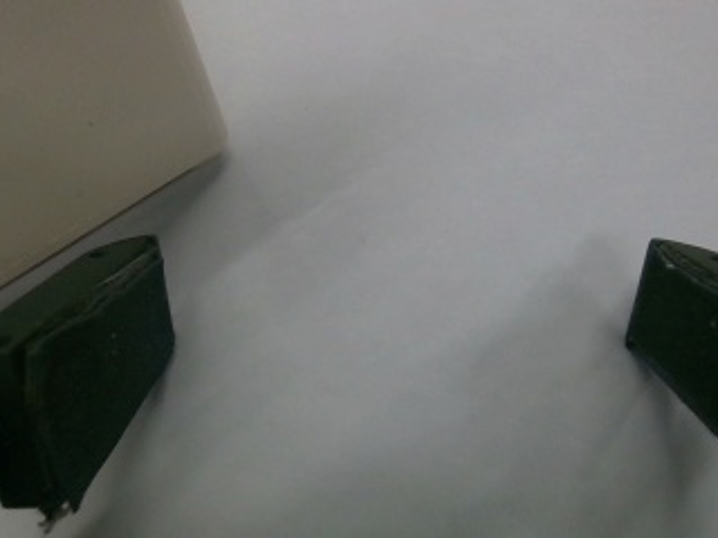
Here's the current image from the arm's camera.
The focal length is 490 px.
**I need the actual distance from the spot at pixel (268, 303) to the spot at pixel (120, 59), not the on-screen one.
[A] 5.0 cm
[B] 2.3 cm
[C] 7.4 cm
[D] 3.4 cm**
A

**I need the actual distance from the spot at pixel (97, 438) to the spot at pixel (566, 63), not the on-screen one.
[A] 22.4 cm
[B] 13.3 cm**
B

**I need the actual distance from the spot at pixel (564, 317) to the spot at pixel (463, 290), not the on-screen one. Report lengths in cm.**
2.1 cm

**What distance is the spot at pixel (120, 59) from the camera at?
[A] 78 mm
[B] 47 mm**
A

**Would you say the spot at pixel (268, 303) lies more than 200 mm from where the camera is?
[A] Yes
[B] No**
B

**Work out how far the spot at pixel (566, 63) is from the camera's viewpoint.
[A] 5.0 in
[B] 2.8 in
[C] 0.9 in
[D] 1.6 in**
A

